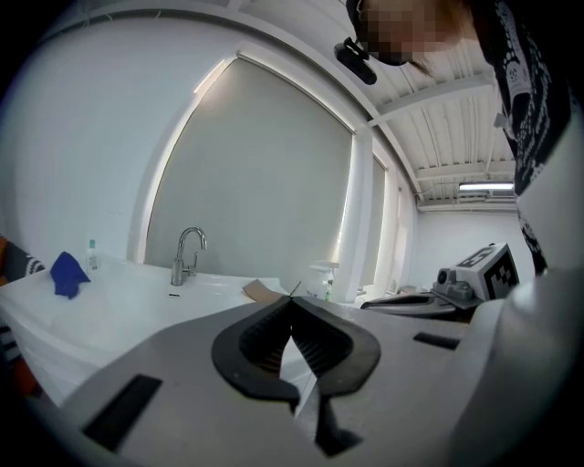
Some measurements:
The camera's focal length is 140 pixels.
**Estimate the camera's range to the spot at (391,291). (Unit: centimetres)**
217.2cm

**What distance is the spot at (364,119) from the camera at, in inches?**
54.0in

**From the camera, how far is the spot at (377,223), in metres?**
1.842m

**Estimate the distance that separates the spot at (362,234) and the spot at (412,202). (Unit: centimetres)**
251.9cm

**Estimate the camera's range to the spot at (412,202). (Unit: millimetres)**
2532mm

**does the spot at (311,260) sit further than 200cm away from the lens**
no

